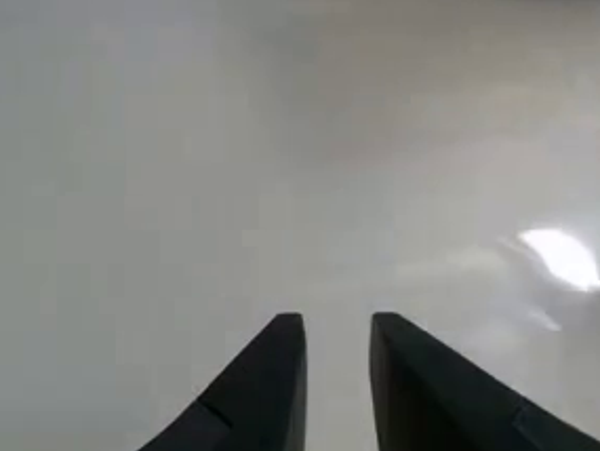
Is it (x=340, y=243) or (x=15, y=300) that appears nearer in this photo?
(x=15, y=300)

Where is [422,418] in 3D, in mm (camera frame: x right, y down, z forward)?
(14, 23, 82)

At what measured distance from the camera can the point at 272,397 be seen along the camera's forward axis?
0.076 meters

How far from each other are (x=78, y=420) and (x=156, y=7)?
5.82 inches

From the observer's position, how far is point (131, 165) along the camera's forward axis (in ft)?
0.739

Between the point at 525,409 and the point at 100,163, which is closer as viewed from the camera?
the point at 525,409

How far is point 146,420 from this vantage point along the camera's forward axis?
0.199 m

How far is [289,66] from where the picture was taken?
26.7 cm

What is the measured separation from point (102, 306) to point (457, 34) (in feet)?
0.674

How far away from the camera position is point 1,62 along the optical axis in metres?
0.219

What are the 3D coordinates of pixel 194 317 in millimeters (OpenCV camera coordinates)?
(-33, 29, 215)

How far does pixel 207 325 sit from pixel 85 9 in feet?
0.386

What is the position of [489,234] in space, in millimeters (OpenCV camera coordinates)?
(78, 4, 284)

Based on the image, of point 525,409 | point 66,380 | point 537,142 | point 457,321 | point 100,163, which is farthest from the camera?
point 537,142

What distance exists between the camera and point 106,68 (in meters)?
0.233

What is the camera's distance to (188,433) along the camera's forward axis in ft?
0.223

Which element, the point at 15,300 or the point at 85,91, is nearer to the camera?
the point at 15,300

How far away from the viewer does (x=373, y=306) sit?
0.809 ft

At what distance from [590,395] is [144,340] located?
184 mm

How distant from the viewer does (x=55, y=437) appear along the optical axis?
18.4cm

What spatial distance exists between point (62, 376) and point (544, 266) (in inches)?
7.86

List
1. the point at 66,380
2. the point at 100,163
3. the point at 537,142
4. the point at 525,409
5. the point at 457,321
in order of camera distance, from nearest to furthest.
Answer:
1. the point at 525,409
2. the point at 66,380
3. the point at 100,163
4. the point at 457,321
5. the point at 537,142

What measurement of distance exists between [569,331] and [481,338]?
4.8 cm
